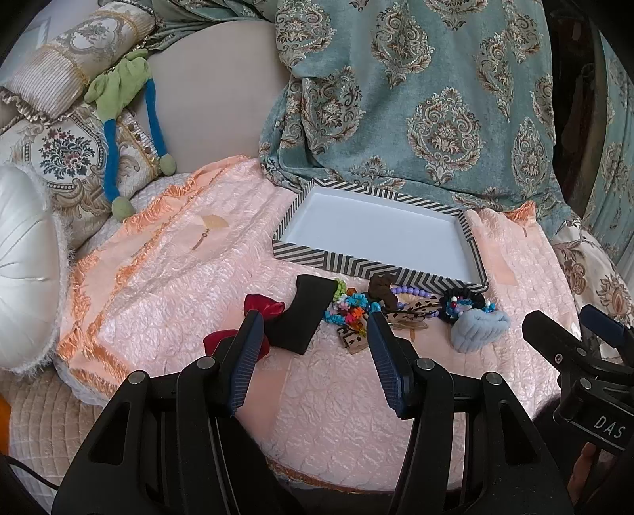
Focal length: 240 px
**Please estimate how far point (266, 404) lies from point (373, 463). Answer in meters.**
Estimated: 0.129 meters.

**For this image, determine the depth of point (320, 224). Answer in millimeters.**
The depth is 434 millimeters.

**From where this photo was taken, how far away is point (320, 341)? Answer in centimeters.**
The depth is 26.6 centimeters.

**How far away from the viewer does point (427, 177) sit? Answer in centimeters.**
I'd say 53.2 centimeters.

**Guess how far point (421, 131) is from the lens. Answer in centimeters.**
It's roughly 49.8 centimeters from the lens.

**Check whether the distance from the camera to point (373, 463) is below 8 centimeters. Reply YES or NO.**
NO

